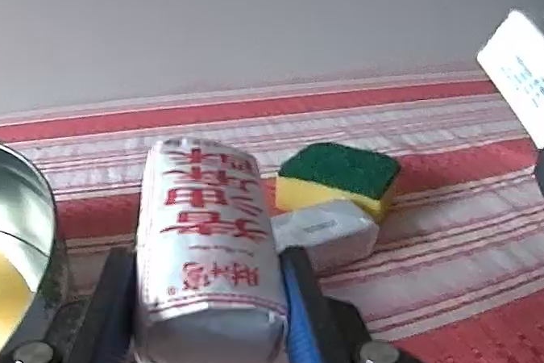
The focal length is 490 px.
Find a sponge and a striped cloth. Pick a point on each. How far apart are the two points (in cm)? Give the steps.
Sponge: pixel (321, 173), depth ≈ 29.0 cm
Striped cloth: pixel (483, 278), depth ≈ 22.4 cm
Difference in the image plane ≈ 9.3 cm
Depth difference = 29.0 - 22.4 = 6.6 cm
Distance = √(difference in the image plane² + depth difference²) = √(9.3² + 6.6²) = 11.4 cm
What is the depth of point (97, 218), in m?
0.302
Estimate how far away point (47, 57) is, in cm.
47.7
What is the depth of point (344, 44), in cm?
55.0
